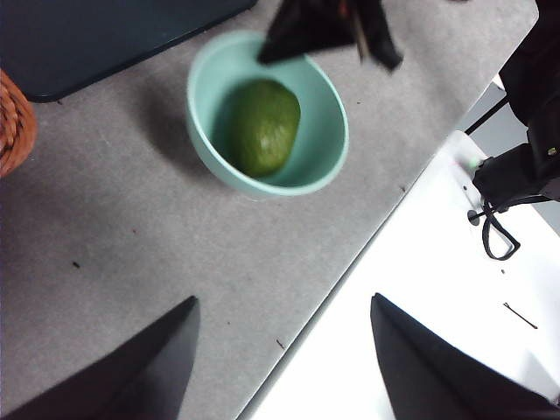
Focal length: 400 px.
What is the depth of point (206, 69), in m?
0.278
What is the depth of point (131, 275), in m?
0.281
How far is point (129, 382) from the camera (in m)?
0.078
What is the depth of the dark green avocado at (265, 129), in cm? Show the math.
True size ≈ 5.1 cm
Opposite edges: (230, 121), (295, 136)
Size in the image = sqrt((295 - 230)^2 + (136 - 121)^2) = 67 px
Depth = focal length * true size / size in the image = 400 * 5.1 / 67 = 30.4 cm
